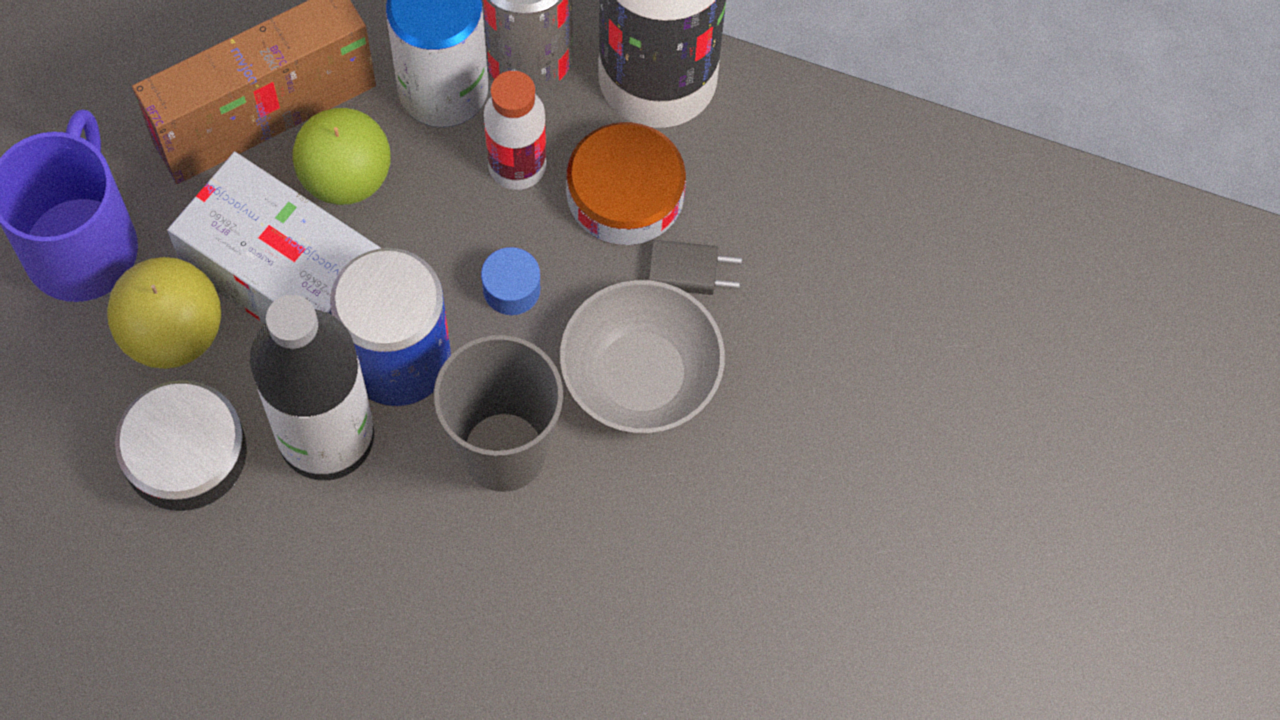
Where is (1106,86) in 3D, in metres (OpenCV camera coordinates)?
(0.537, -0.315, 2.663)

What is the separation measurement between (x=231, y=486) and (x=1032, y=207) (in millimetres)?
604

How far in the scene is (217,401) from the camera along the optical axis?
1567 millimetres

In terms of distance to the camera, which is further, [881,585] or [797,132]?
[797,132]

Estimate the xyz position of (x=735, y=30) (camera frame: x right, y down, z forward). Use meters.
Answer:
(0.111, -0.382, 2.679)

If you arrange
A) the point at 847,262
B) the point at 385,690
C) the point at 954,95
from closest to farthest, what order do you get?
the point at 385,690, the point at 847,262, the point at 954,95

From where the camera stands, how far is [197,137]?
5.326 ft

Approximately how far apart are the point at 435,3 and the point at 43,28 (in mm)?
326

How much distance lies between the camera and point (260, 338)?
144.9cm

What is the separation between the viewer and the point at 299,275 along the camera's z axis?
5.147ft

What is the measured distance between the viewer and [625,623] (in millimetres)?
1552

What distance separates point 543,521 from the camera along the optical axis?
157.8 centimetres

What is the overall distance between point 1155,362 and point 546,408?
436mm

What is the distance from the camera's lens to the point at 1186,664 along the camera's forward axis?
1551mm

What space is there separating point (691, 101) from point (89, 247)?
17.20 inches

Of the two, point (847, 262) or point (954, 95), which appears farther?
point (954, 95)

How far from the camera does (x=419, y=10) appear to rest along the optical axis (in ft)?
5.197

